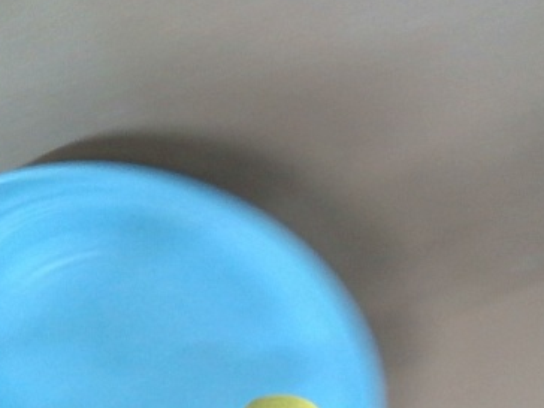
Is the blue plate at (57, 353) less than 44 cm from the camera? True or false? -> True.
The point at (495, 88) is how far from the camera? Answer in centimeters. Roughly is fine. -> 20 cm.
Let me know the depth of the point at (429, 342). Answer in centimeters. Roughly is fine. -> 23 cm.
